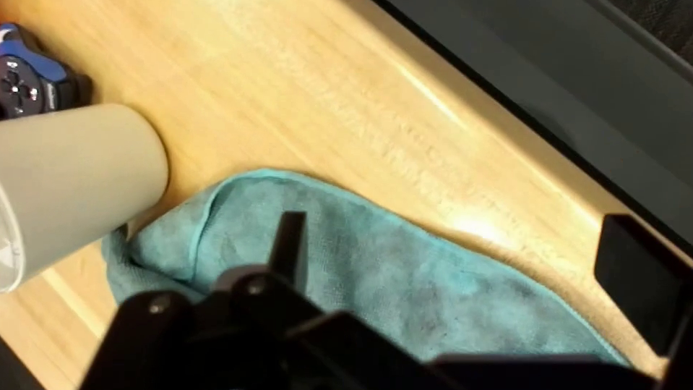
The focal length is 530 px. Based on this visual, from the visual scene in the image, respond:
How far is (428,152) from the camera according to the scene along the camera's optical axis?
0.915 ft

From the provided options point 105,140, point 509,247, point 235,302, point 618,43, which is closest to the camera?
point 235,302

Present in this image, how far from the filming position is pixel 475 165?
269 millimetres

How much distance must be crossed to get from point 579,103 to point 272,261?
124.4 cm

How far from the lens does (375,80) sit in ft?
0.919

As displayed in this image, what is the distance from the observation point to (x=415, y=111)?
0.274 meters

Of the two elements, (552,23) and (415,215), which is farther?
(552,23)

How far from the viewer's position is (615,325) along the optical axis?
0.850 feet

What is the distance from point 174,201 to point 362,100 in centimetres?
18.3

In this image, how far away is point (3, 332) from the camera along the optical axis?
2.118ft

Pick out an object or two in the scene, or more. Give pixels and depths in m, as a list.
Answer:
- tall off-white cup (52, 181): 0.304 m
- game controller (30, 76): 0.366 m

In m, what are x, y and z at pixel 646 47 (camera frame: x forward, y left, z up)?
(1.109, -0.640, 0.315)

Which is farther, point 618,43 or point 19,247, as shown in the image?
point 618,43

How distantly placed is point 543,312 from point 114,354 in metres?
0.228

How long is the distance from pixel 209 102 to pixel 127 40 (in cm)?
7.8

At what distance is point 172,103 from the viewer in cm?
36.3

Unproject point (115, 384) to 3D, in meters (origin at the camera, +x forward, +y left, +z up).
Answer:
(0.087, 0.037, -0.030)

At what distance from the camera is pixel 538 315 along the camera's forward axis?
0.272 meters
